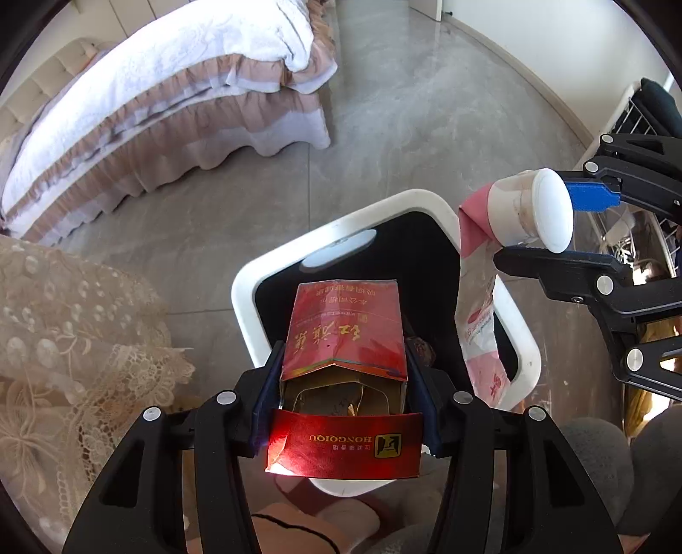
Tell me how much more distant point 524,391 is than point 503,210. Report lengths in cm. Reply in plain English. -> From the viewpoint, point 524,391 is farther than point 503,210 by approximately 8.0 centimeters.
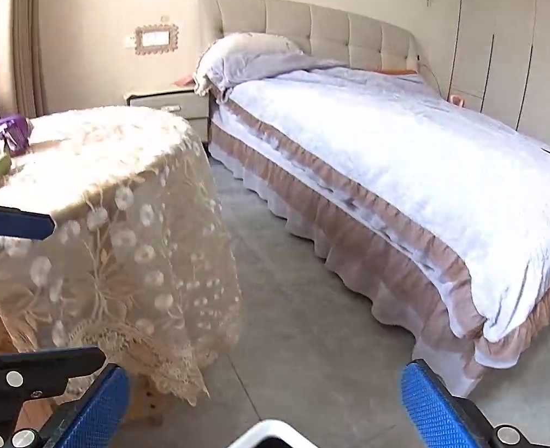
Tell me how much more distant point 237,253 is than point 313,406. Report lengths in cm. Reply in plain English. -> From the viewpoint, point 237,253 is farther than point 313,406 by approximately 49.6 centimeters.
